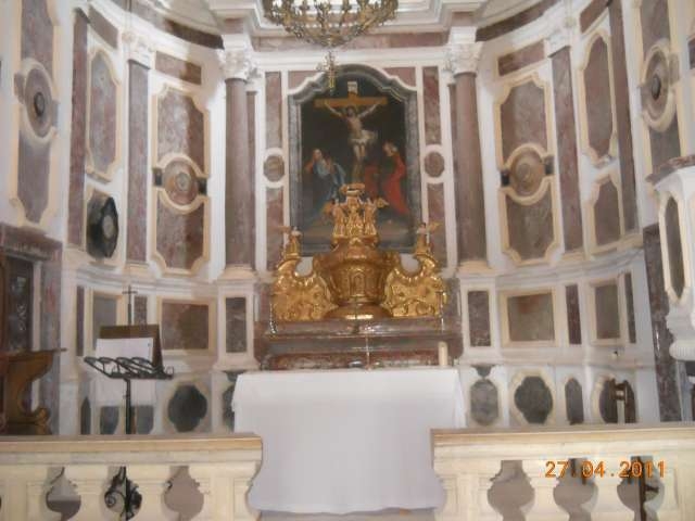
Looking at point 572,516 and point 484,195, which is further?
point 484,195

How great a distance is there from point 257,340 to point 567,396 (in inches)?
170

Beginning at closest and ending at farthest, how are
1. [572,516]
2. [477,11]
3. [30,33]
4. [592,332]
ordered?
[572,516], [30,33], [592,332], [477,11]

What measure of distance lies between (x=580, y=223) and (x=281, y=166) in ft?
15.1

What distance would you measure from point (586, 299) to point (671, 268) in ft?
13.4

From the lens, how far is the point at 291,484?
5680 mm

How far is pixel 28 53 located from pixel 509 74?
6878mm

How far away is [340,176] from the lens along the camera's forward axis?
11227 millimetres

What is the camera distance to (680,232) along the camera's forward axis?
16.8 ft

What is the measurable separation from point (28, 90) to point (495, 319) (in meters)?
6.76

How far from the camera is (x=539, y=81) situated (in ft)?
34.8

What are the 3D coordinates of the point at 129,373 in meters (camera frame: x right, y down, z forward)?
(-1.46, 0.76, 4.83)

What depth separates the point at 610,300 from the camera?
8.80 meters

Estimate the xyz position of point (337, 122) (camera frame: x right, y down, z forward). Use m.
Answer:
(-0.16, -2.18, 11.36)

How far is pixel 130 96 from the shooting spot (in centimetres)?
1018

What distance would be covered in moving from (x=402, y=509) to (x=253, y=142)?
23.2ft

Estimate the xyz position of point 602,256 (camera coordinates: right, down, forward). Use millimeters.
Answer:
(3171, -47, 8984)

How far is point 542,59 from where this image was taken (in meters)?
10.6

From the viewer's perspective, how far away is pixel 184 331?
10453mm

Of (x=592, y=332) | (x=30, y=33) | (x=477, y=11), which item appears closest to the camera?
(x=30, y=33)

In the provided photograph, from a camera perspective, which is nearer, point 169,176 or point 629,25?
point 629,25

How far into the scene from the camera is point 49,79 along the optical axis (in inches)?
311
